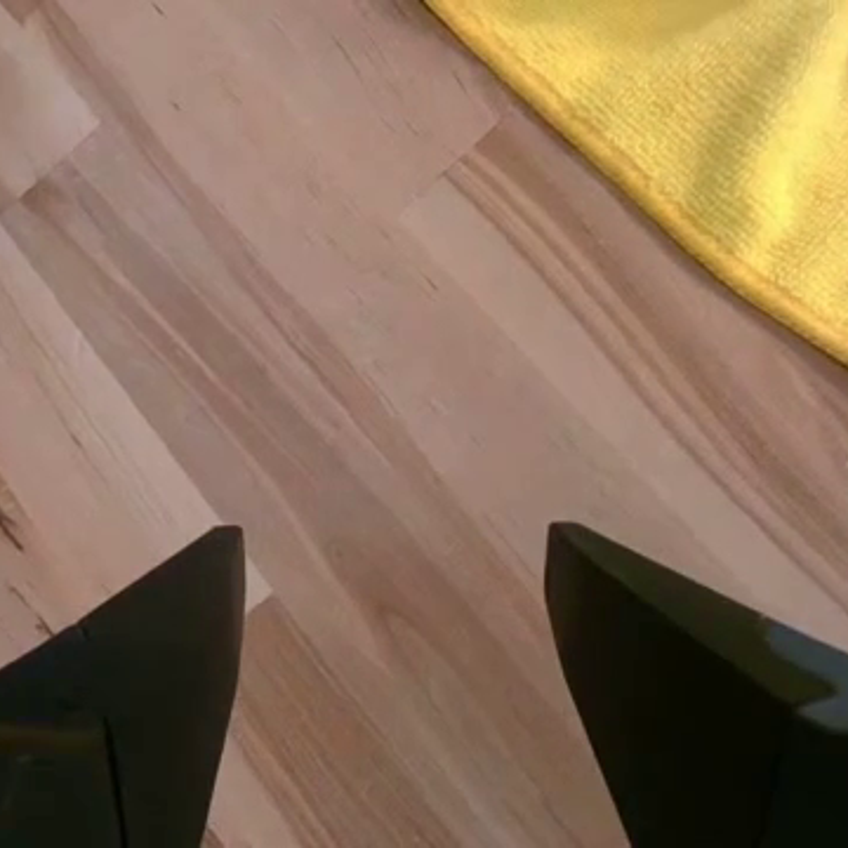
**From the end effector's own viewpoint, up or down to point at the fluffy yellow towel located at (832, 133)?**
Looks like up.

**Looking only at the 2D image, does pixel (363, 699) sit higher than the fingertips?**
No.

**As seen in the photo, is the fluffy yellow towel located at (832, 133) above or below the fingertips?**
The fluffy yellow towel located at (832, 133) appears above the fingertips in the photo.

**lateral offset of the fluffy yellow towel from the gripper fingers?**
4.4 in right, more or less.

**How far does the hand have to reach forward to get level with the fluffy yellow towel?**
That'd be 4.1 in.

